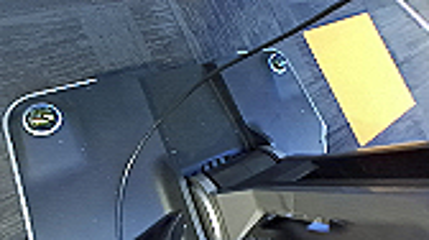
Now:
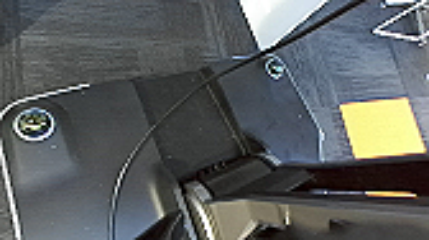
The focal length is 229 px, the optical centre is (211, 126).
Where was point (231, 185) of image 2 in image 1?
[234, 175]
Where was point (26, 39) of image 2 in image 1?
out of view
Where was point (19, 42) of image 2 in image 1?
out of view
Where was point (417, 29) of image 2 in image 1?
out of view
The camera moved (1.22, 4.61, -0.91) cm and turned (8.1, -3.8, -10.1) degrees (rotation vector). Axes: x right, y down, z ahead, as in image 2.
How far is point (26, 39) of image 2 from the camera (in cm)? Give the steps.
Match in image 1: out of view, so can't triangulate
Depth ≈ 63.7 cm
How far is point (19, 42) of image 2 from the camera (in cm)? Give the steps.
Match in image 1: out of view, so can't triangulate
Depth ≈ 62.8 cm
